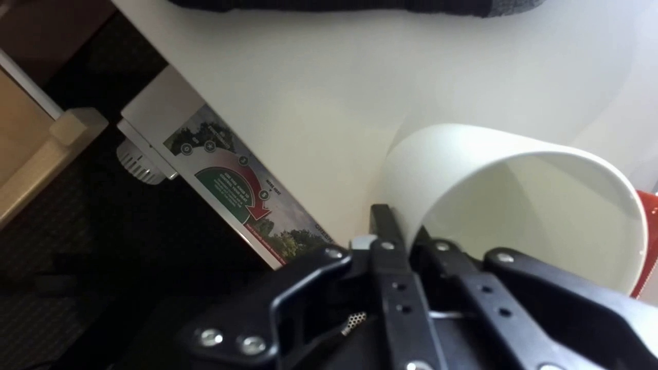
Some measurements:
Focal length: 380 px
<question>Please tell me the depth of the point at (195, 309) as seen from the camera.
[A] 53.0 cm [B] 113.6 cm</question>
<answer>[B] 113.6 cm</answer>
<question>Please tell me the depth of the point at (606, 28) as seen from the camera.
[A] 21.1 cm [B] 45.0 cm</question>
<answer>[A] 21.1 cm</answer>
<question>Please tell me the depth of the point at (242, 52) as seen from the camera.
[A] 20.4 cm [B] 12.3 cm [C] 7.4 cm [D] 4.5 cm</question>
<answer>[A] 20.4 cm</answer>
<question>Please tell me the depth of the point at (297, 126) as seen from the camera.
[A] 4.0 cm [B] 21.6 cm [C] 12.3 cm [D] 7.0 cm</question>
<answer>[B] 21.6 cm</answer>
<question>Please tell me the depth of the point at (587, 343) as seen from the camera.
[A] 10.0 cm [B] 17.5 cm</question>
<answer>[A] 10.0 cm</answer>
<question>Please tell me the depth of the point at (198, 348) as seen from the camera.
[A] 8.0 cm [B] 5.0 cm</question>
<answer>[A] 8.0 cm</answer>
